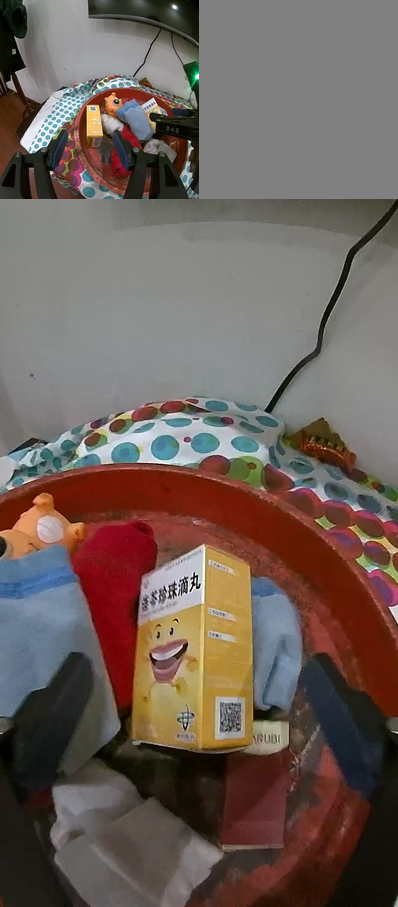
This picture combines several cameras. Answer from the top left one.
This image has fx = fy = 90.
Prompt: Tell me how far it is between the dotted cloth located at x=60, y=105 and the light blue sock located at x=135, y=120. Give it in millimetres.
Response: 448 mm or so.

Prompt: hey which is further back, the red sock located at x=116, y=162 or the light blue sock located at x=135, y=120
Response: Looks like the light blue sock.

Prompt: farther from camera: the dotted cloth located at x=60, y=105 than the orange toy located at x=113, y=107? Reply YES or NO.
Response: YES.

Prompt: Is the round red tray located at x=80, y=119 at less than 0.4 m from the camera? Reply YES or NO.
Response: YES.

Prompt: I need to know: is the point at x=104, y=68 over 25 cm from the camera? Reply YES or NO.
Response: YES.

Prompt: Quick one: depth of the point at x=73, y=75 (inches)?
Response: About 24.0 in from the camera.

